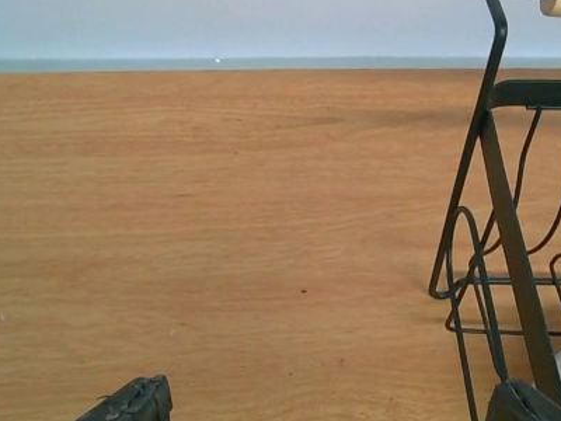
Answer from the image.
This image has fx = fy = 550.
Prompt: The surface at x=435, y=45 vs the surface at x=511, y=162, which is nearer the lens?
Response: The surface at x=511, y=162

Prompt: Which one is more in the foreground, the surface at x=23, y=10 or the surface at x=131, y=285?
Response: The surface at x=131, y=285

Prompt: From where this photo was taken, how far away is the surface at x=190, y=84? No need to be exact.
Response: 0.47 m

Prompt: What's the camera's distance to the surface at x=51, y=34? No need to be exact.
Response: 0.48 m

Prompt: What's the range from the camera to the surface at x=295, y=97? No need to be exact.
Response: 0.47 m

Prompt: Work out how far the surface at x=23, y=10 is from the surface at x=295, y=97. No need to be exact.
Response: 0.23 m

